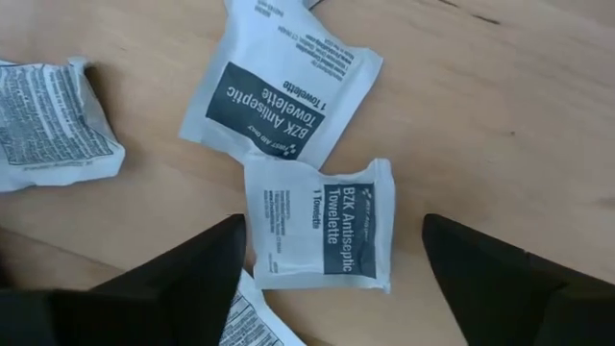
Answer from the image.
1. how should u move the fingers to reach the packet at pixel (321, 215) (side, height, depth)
0.006 m to the left; 0.004 m up; 0.003 m forward
